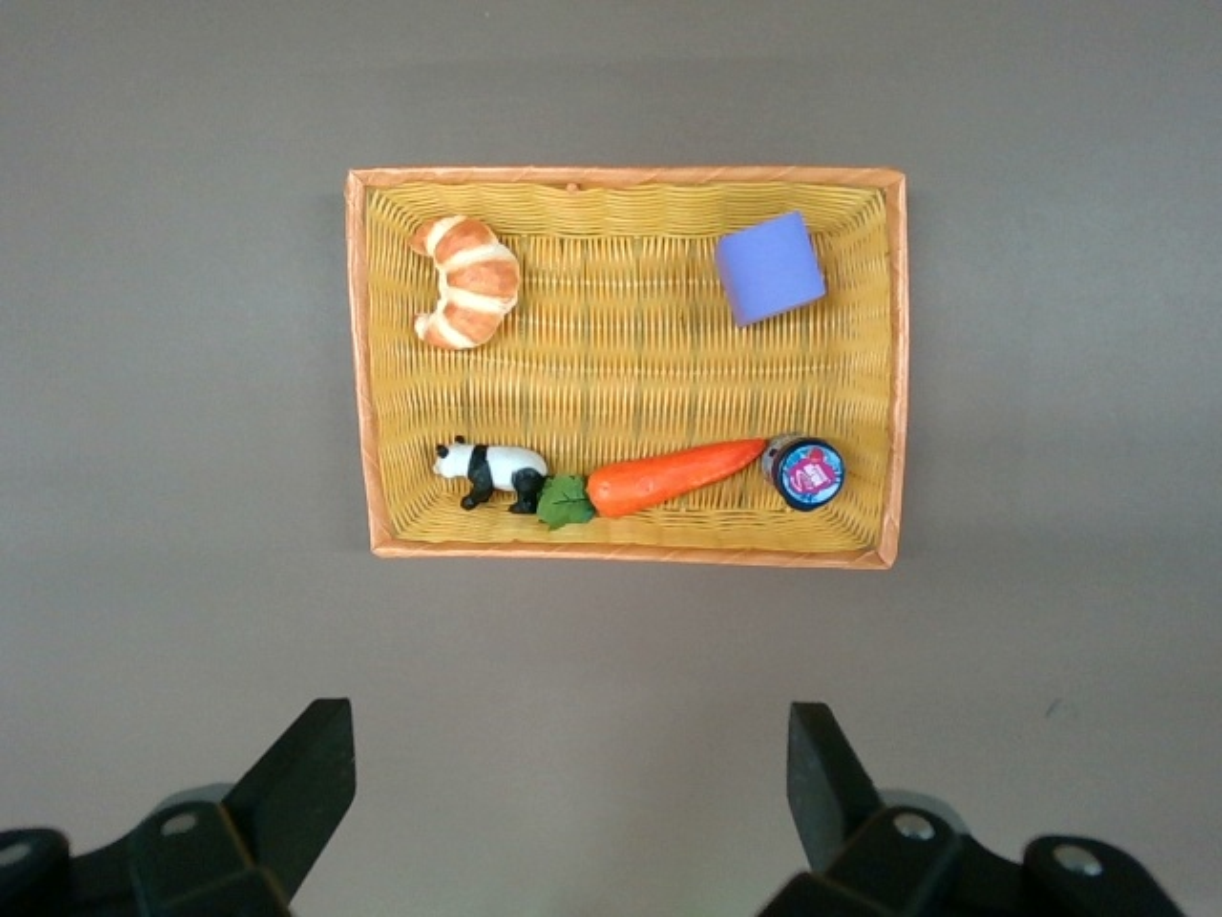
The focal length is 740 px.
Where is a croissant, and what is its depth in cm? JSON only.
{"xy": [478, 268], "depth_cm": 53.0}
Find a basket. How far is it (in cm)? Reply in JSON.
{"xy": [621, 358], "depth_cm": 58.3}
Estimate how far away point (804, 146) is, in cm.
55.6
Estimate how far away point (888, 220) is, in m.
0.506
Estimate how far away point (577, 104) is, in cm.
56.0
